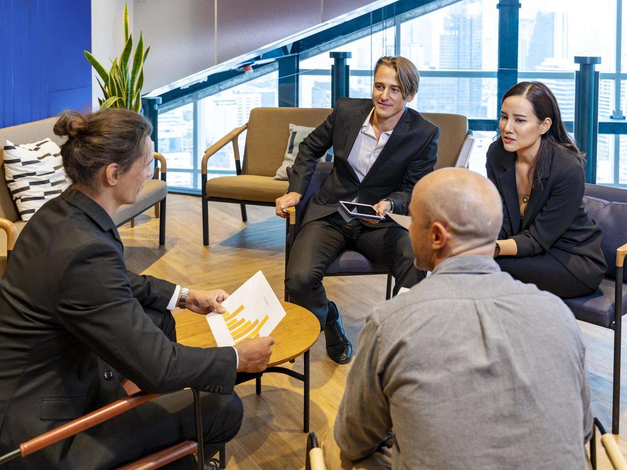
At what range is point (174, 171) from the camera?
288 inches

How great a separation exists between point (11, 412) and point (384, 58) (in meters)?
2.55

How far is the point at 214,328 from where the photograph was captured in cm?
226

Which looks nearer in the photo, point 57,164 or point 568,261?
point 568,261

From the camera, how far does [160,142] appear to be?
7150mm

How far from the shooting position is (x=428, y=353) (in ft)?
4.09

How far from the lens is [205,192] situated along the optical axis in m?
5.15

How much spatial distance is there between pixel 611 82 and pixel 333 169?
288 centimetres

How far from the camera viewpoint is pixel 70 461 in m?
1.70

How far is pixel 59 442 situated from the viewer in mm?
1686

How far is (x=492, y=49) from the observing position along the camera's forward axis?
219 inches

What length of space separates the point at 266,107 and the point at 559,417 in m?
4.70

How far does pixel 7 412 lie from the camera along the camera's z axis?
5.44ft

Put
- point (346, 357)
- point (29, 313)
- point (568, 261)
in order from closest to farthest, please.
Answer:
point (29, 313), point (568, 261), point (346, 357)

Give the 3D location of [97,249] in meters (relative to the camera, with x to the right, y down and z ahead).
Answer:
(-0.52, 0.04, 1.67)

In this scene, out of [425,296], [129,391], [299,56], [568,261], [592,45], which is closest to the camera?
[425,296]

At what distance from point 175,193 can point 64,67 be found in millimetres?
2036

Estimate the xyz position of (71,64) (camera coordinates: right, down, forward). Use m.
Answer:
(-2.02, -1.43, 5.75)

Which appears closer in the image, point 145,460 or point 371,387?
point 371,387

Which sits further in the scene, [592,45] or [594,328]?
[592,45]

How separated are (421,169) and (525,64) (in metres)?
2.49

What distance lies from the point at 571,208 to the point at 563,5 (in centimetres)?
308

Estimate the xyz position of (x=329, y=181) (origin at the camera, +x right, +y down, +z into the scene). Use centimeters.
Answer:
(9, -28, 363)
